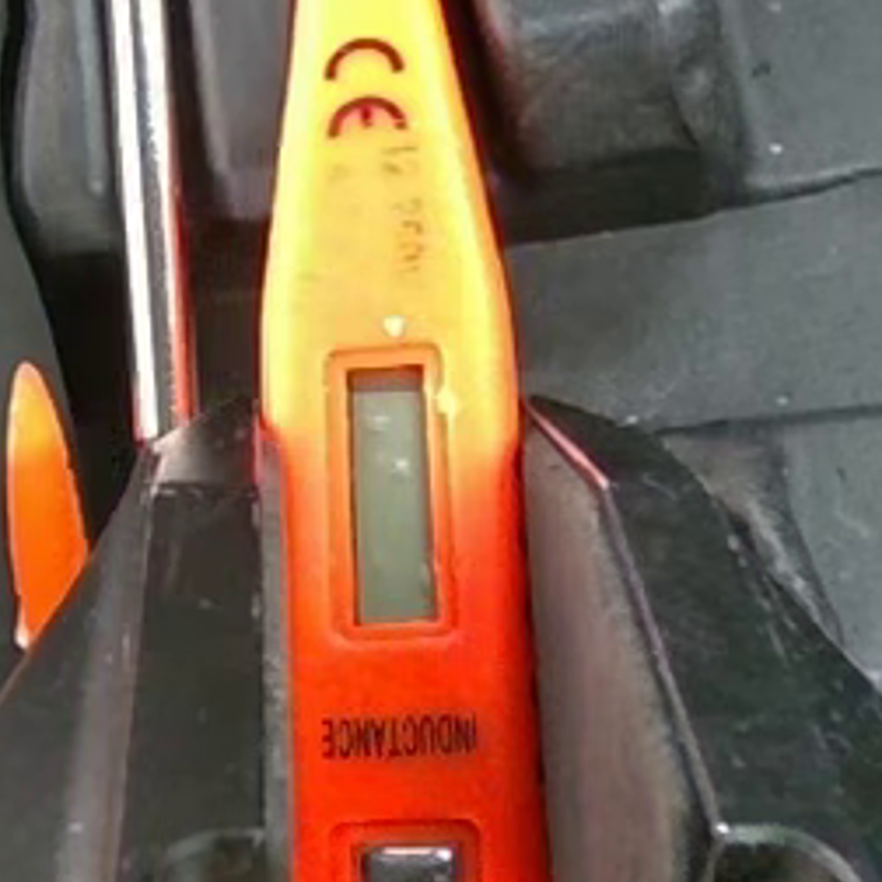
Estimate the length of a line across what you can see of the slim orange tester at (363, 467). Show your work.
True span: about 1.6 cm
Opposite edges: (267, 471), (516, 463)
Span in the image = sqrt((516 - 267)^2 + (471 - 463)^2) = 249 px
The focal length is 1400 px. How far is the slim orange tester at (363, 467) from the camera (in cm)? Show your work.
Distance = focal length * true span / span in the image = 1400 * 1.6 / 249 = 9.0 cm
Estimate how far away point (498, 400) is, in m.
0.091
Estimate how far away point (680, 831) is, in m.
0.061
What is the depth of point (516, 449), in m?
0.091
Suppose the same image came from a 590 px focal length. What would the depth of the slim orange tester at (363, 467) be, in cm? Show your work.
Distance = focal length * true span / span in the image = 590 * 1.6 / 249 = 3.8 cm
